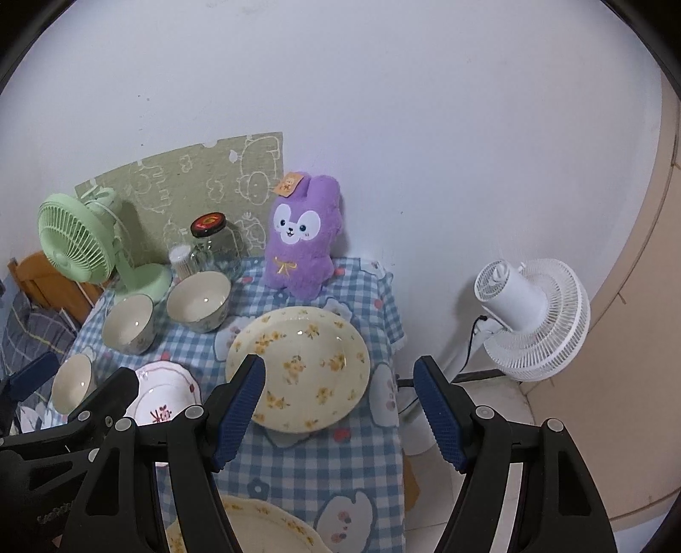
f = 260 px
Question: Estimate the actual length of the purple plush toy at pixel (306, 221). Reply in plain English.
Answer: The real-world length of the purple plush toy at pixel (306, 221) comes to approximately 8.4 inches.

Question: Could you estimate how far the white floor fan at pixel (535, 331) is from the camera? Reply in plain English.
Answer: Along the camera's viewing axis, the white floor fan at pixel (535, 331) is 16.8 inches out.

